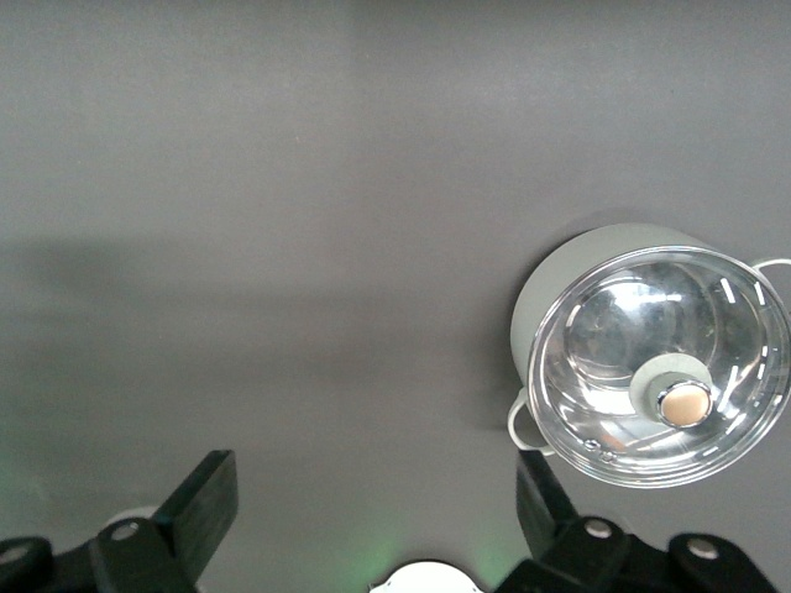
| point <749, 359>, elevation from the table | 0.079 meters |
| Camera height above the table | 0.559 meters |
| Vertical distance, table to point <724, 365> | 0.065 meters |
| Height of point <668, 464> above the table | 0.130 meters |
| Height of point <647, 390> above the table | 0.169 meters |
